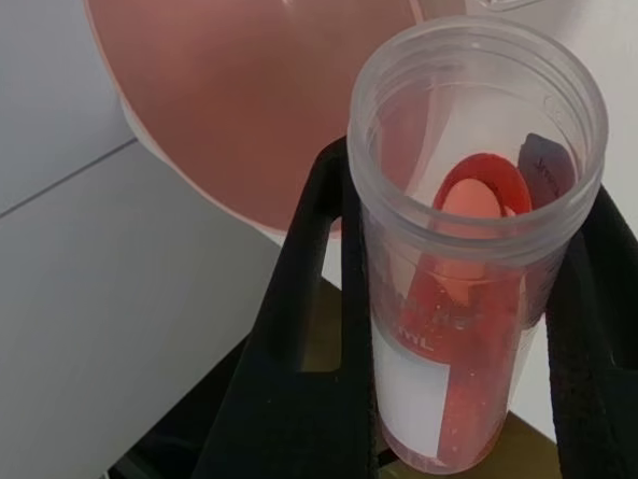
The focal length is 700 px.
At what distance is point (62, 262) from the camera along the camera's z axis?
1.548ft

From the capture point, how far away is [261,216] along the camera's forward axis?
0.274m

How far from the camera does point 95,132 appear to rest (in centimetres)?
42.4

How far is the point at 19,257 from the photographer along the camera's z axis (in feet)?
1.426

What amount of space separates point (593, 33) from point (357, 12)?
3.76 inches

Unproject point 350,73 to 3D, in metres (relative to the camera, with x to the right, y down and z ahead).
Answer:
(0.014, -0.071, 0.294)

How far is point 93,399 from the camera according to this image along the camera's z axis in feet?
2.015

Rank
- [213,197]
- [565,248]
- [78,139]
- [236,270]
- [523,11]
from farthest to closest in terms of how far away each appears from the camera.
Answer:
[236,270]
[78,139]
[213,197]
[523,11]
[565,248]

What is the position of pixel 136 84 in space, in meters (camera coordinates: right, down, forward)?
(-0.073, -0.063, 0.284)

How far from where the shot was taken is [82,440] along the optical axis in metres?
0.643

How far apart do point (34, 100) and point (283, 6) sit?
6.09 inches

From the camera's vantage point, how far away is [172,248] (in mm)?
587

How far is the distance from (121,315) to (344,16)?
0.370m

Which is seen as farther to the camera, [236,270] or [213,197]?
[236,270]

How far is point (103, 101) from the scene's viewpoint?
0.414 m

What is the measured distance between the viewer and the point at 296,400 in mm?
78

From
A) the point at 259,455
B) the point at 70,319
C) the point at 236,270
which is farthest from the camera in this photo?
the point at 236,270

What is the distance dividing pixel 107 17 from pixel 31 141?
0.460 ft

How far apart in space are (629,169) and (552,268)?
17.6 cm

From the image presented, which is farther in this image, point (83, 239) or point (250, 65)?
point (83, 239)

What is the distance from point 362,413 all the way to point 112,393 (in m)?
0.601

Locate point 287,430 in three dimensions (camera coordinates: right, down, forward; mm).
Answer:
(-3, 20, 75)
